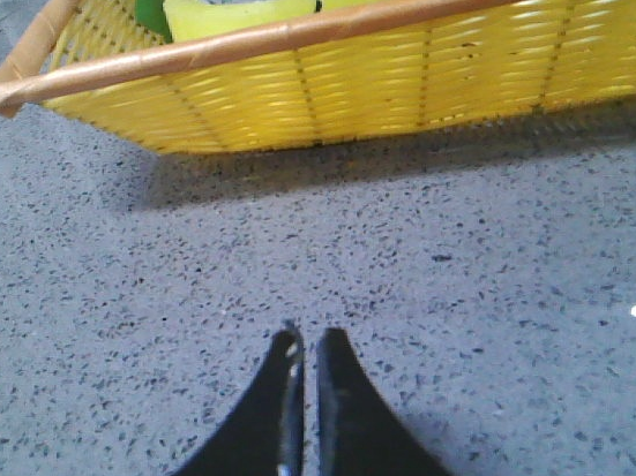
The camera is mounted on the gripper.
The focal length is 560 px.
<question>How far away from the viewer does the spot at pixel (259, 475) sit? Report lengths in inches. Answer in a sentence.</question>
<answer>The spot at pixel (259, 475) is at a depth of 2.7 inches.</answer>
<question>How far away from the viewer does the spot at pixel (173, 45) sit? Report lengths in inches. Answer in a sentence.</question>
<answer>The distance from the camera to the spot at pixel (173, 45) is 7.3 inches.</answer>
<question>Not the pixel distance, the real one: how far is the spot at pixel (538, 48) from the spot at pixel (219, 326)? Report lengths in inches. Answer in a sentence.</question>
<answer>Measured point to point, the spot at pixel (538, 48) and the spot at pixel (219, 326) are 5.7 inches apart.</answer>
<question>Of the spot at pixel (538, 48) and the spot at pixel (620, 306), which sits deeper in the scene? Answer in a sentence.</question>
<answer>Of the spot at pixel (538, 48) and the spot at pixel (620, 306), the more distant from the viewpoint is the spot at pixel (538, 48).</answer>
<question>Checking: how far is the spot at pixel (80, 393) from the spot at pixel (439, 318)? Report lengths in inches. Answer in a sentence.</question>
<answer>The real-world distance between the spot at pixel (80, 393) and the spot at pixel (439, 318) is approximately 4.3 inches.</answer>
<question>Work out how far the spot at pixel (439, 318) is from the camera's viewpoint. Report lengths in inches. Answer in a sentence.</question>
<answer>The distance from the camera to the spot at pixel (439, 318) comes out to 6.8 inches.</answer>
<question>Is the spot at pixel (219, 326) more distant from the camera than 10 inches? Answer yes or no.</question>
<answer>no</answer>
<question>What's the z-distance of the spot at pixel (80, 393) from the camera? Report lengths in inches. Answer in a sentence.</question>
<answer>The spot at pixel (80, 393) lies at roughly 6.7 inches from the camera.</answer>
